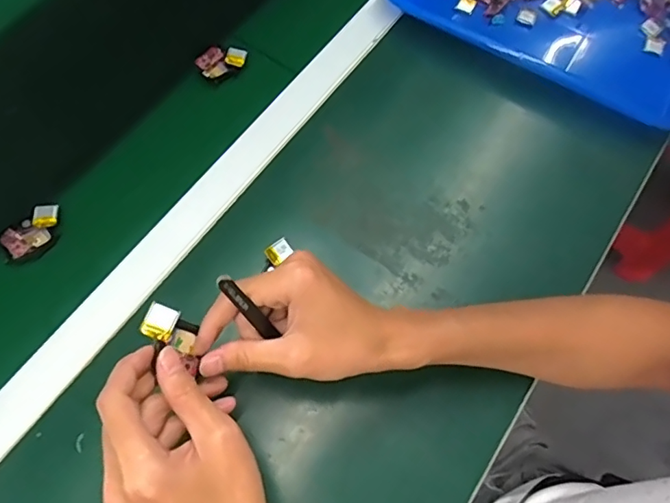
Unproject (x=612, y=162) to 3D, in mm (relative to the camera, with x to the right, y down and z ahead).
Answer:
(271, -88, 523)

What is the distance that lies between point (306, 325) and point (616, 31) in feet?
1.624

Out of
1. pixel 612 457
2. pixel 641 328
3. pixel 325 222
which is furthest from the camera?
pixel 612 457

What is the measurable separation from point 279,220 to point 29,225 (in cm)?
22.3

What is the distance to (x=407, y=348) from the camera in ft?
1.160

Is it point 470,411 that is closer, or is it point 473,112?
point 470,411

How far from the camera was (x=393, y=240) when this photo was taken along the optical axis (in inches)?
18.59

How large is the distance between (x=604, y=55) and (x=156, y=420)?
548 millimetres

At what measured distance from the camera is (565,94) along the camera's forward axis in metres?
0.543

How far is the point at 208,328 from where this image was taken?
34.4 cm

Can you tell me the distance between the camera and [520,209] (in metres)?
0.498

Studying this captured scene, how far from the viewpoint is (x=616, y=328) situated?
39.5 centimetres

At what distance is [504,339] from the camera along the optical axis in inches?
14.77

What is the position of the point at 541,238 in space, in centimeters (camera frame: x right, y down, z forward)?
(18.9, -1.2, 48.8)

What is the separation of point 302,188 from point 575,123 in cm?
29.2

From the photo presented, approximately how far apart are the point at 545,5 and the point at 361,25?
0.208 m

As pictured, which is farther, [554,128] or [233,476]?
[554,128]

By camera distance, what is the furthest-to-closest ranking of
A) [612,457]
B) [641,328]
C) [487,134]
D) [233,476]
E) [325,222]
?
1. [612,457]
2. [487,134]
3. [325,222]
4. [641,328]
5. [233,476]

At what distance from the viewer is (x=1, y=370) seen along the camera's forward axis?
0.416 meters

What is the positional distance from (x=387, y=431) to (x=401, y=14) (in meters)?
0.425

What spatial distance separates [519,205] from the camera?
1.637ft

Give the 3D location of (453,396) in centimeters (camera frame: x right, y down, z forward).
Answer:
(9.2, 11.4, 41.4)
